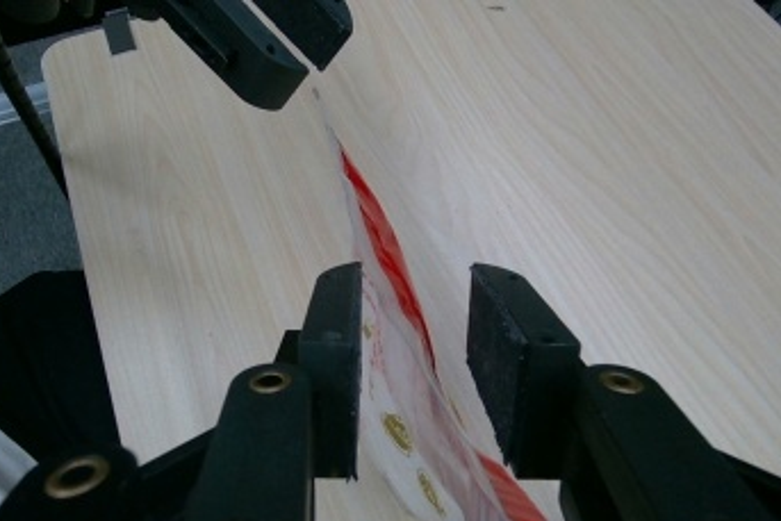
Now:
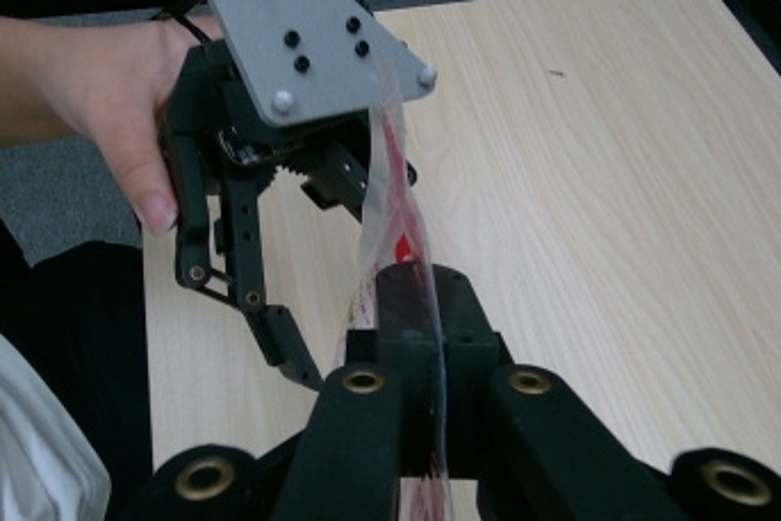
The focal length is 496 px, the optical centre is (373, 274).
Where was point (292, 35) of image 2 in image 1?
moved
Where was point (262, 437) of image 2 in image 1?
hidden
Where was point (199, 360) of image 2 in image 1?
[165, 375]
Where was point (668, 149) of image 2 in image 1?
[624, 66]
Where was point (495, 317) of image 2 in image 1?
hidden
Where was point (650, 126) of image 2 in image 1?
[602, 46]
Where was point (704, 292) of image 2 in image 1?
[687, 206]
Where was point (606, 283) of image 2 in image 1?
[585, 215]
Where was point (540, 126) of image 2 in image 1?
[488, 65]
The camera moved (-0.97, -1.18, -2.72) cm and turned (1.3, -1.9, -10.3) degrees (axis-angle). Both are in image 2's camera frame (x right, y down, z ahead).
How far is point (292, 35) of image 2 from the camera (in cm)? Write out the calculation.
Same point in image 1: it moved, so can't triangulate
Estimated depth: about 14.7 cm
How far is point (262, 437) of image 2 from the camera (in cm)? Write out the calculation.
Same point in image 1: hidden, so can't triangulate
Estimated depth: about 31.3 cm
